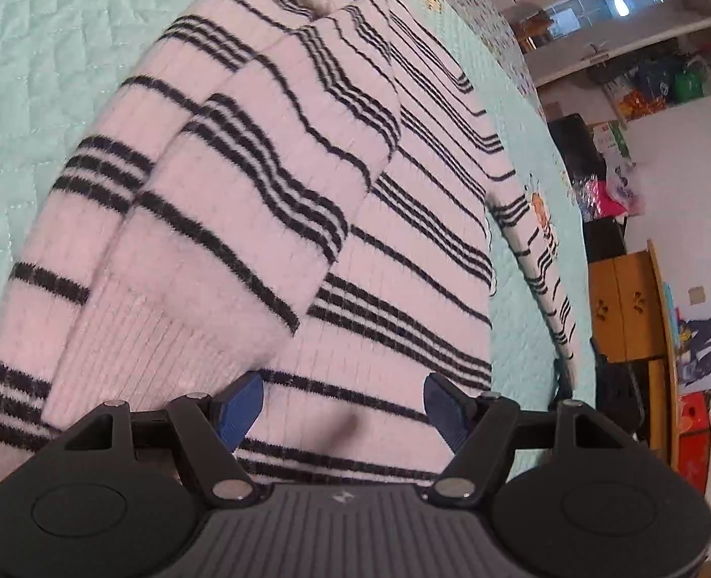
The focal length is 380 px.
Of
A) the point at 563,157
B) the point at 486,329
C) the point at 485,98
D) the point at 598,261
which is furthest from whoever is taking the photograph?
the point at 563,157

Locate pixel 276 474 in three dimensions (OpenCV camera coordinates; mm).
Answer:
(-29, 69, 127)

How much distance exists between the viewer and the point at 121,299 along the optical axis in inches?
3.63

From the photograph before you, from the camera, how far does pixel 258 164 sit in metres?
0.130

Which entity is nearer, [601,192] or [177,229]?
[177,229]

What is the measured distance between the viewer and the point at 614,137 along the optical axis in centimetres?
163.7

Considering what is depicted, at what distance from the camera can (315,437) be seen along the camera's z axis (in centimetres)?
14.4

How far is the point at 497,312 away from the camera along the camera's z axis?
31.9 cm

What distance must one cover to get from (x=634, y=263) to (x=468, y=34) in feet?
3.497

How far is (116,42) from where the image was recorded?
0.119 meters

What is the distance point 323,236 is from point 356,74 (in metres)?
0.105

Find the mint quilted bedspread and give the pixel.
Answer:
(19, 45)

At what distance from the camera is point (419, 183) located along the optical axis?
0.806ft

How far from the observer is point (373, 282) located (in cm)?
19.0

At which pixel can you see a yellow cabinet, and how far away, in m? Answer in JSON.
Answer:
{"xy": [623, 304], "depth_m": 1.114}

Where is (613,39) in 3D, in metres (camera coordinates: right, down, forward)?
(1.722, -1.630, 1.638)

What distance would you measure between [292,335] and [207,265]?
1.69 inches

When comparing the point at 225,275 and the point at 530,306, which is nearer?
the point at 225,275

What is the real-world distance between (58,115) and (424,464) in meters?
0.239

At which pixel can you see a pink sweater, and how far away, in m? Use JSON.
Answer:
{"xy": [400, 258], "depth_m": 0.211}
